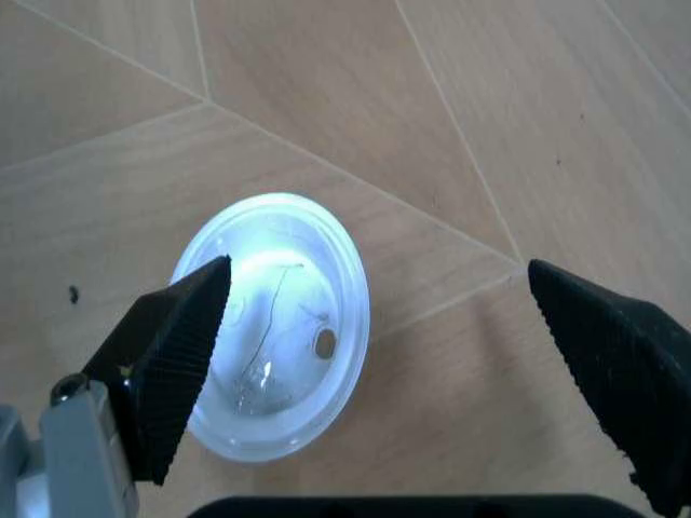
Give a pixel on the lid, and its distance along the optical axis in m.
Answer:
(275, 325), 0.165 m

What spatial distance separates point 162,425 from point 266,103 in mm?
180

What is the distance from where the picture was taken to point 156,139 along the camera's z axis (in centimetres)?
21.6

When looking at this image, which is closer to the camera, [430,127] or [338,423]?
[338,423]

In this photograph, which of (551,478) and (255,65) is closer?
(551,478)

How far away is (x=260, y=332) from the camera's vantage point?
16.4 centimetres

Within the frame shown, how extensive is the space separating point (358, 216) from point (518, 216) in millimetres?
91

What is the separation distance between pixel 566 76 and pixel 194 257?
0.25 meters

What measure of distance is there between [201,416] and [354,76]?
7.08 inches

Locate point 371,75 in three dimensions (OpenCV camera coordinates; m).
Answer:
(0.020, -0.094, 0.231)

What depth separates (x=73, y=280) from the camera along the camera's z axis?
0.613 feet

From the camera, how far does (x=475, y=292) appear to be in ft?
0.59

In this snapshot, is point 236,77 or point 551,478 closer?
point 551,478

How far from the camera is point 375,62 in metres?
0.23

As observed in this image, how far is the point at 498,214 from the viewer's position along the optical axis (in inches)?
7.72

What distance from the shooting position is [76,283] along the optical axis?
0.610ft

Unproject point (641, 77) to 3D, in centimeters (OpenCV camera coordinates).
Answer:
(20.0, -9.3, 22.8)

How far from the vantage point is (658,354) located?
2.90 inches
